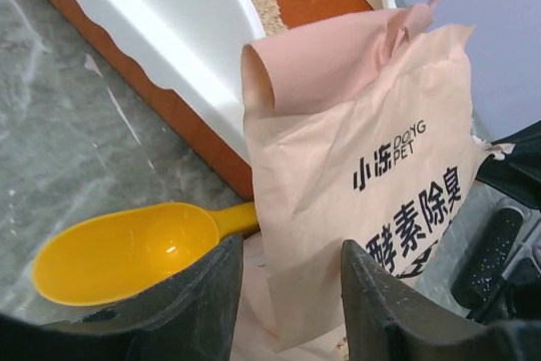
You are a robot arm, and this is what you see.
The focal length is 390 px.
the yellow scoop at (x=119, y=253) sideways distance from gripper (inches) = left: 4.9
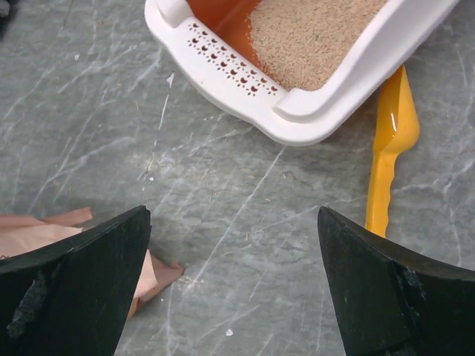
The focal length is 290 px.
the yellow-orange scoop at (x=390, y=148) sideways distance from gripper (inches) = right: 7.4
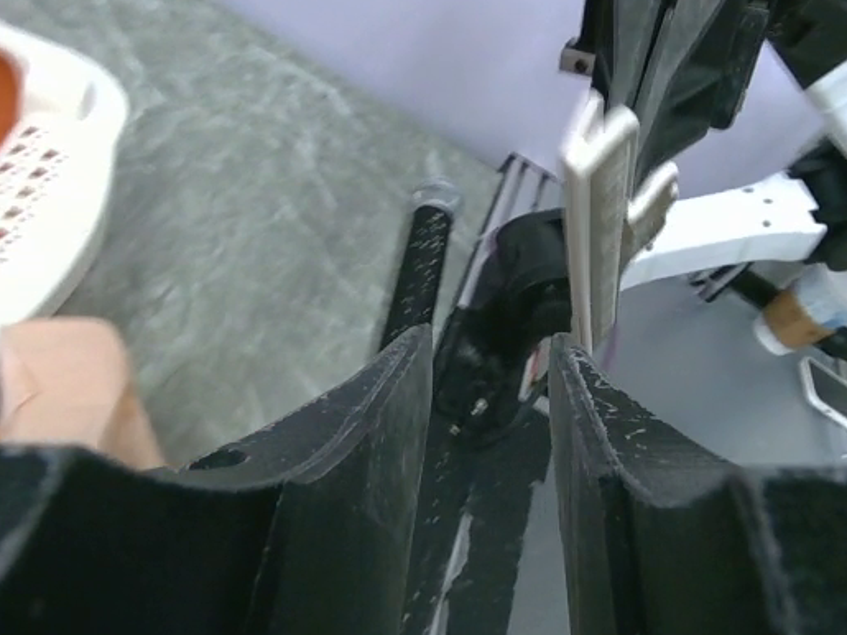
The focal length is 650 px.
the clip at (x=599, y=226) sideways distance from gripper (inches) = right: 1.0
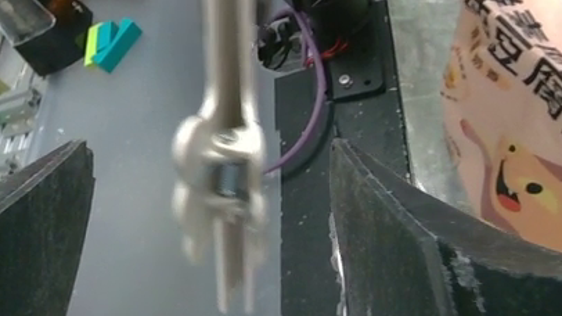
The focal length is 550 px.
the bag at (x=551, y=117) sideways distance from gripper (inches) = right: 6.6
